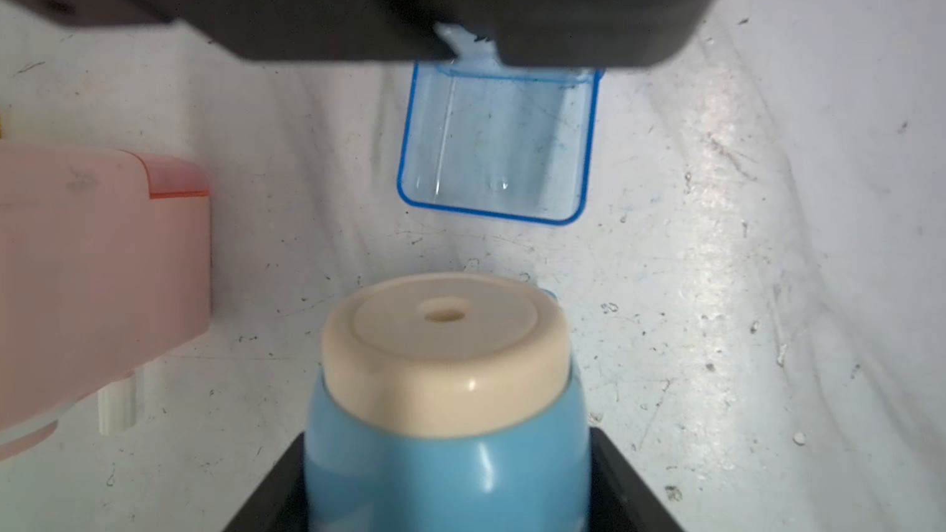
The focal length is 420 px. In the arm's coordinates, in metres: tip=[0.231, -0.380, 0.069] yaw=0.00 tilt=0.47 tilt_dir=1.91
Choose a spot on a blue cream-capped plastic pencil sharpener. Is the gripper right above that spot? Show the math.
Blue cream-capped plastic pencil sharpener: pixel (446, 500)
Spot straight below the gripper: (426, 445)
Offset right in the picture: about 0.009 m
Offset up in the picture: about 0.012 m, after correcting for the viewing angle (in raw pixels, the point is below the landing spot)
Picture right, in the arm's axes = (cos(yaw), sin(yaw)) = (cos(0.00), sin(0.00)) = (1.000, 0.000)
Picture up, in the arm's axes = (-sin(yaw), cos(yaw)) = (0.000, 1.000)
Move = offset right * picture right + offset up * picture up = 0.009 * (1.000, 0.000) + 0.012 * (0.000, 1.000) = (0.009, 0.012) m
Goal = tip + move = (0.231, -0.380) + (0.009, 0.012) = (0.240, -0.368) m
Distance to move = sqrt(0.009^2 + 0.012^2) = 0.015 m
Lined up (within 0.02 m)? 0.015 < 0.02, so yes
